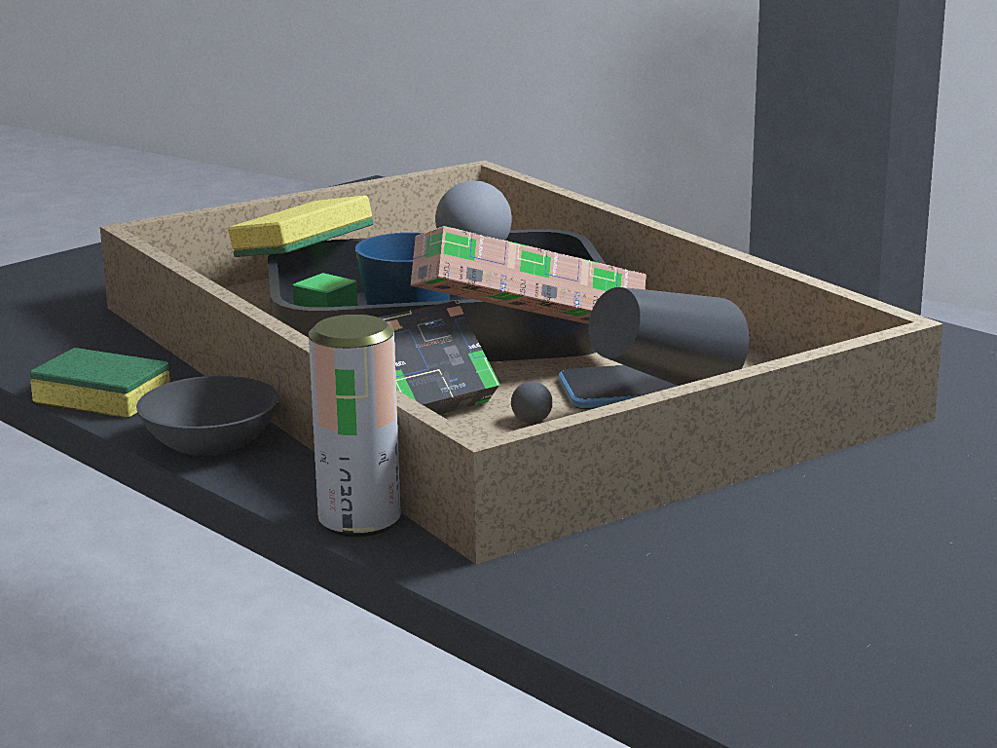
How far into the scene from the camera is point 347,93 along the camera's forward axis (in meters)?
4.630

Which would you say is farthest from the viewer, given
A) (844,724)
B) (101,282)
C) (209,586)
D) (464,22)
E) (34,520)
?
(464,22)

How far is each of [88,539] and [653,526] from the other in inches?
71.02

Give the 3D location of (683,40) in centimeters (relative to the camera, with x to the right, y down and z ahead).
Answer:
(42.6, -76.6, 396.8)

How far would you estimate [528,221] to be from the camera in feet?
5.375

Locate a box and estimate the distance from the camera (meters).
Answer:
(514, 274), 1.290 meters

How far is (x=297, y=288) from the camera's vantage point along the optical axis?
4.730ft

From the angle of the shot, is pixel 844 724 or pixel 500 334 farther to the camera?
pixel 500 334

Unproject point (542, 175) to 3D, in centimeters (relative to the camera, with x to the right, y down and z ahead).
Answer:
(11.1, -49.6, 432.3)

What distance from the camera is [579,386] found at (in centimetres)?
130.7

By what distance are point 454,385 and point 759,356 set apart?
0.887 feet

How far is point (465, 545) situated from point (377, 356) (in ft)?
0.422

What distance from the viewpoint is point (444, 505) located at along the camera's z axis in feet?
3.537

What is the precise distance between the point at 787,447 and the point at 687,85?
2.913 metres

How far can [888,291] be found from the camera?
9.219ft

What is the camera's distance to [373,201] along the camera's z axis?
5.354 feet

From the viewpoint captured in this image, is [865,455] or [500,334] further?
[500,334]

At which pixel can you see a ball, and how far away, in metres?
[475,209], 1.473 metres

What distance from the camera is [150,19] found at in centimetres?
499.8
